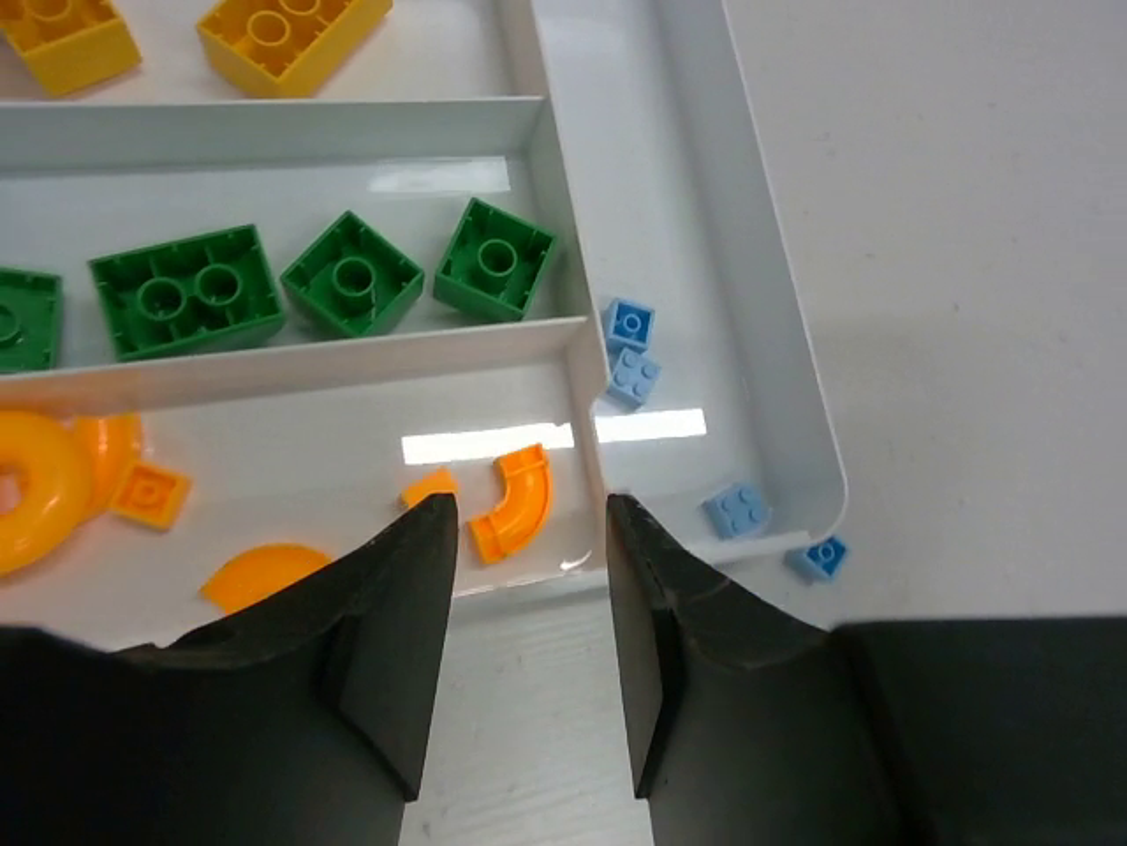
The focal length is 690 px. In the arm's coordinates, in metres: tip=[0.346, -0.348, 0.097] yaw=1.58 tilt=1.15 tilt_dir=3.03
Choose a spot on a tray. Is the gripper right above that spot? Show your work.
Tray: pixel (775, 335)
Where the gripper would land: (490, 540)
Error right in the image: about 0.098 m
Error up in the image: about 0.072 m
Image right, in the arm's axes = (cos(yaw), sin(yaw)) = (cos(1.58), sin(1.58)) = (-0.009, 1.000)
Image up, in the arm's axes = (-sin(yaw), cos(yaw)) = (-1.000, -0.009)
Move = error right * image right + error up * image up = 0.098 * (-0.009, 1.000) + 0.072 * (-1.000, -0.009) = (-0.073, 0.097) m
New position = tip + move = (0.346, -0.348) + (-0.073, 0.097) = (0.273, -0.251) m
Length of the move = sqrt((-0.073)^2 + 0.097^2) = 0.121 m
Lined up (within 0.02 m)? 0.121 >= 0.02, so no
